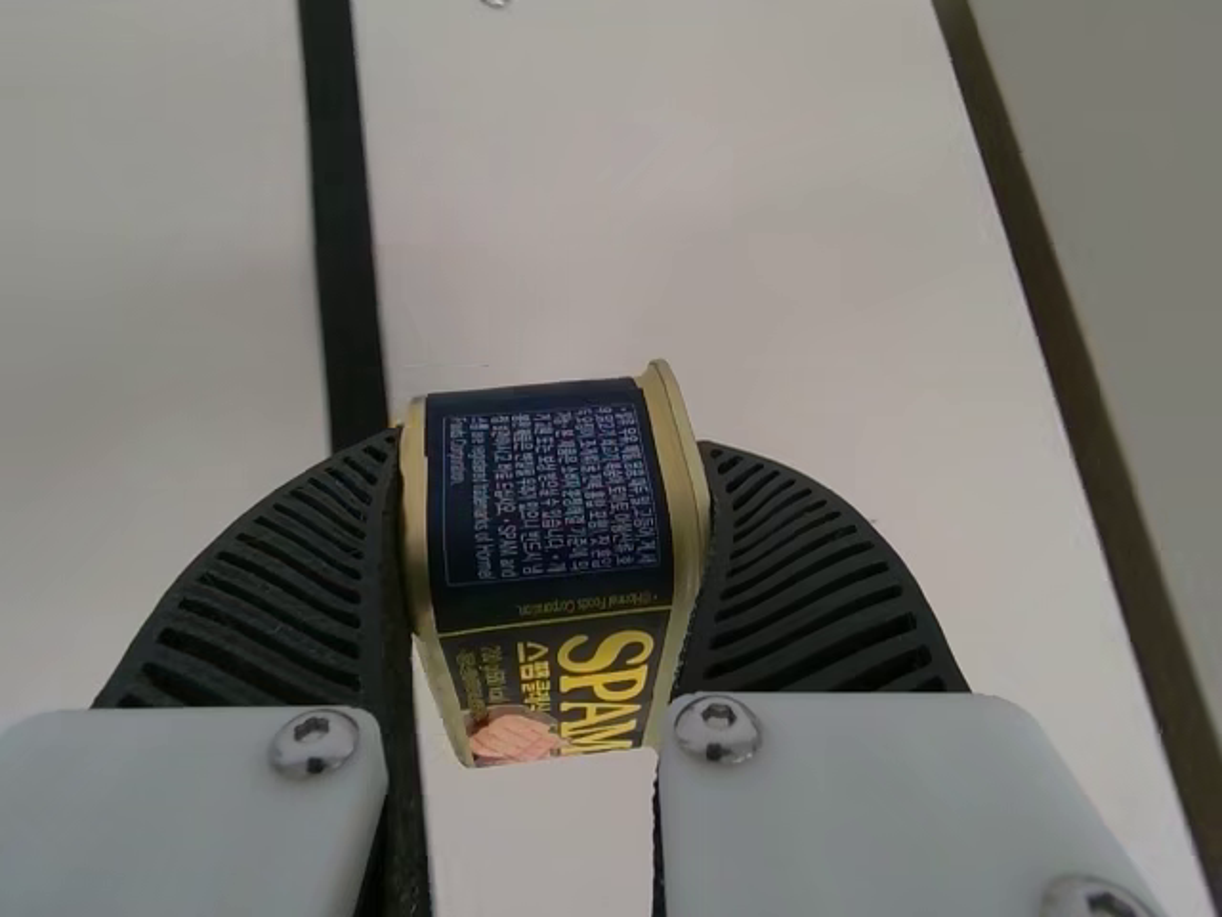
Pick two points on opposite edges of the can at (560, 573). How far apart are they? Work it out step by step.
Real span ≈ 6.5 cm
Opposite edges: (539, 387), (582, 753)
Span in the image = √((582 − 539)² + (753 − 387)²) = 369 px
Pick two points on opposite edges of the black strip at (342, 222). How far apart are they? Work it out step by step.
Real span ≈ 2.3 cm
Opposite edges: (314, 225), (370, 220)
Span in the image = √((370 − 314)² + (225 − 220)²) = 56 px
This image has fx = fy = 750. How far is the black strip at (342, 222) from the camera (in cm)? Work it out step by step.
Depth = focal length × real span / span in the image = 750 × 2.3 / 56 = 30.8 cm
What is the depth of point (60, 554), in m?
0.274
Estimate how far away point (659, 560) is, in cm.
10.8
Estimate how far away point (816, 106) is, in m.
0.362
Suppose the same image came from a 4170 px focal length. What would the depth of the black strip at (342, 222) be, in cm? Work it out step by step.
Depth = focal length × real span / span in the image = 4170 × 2.3 / 56 = 171.3 cm
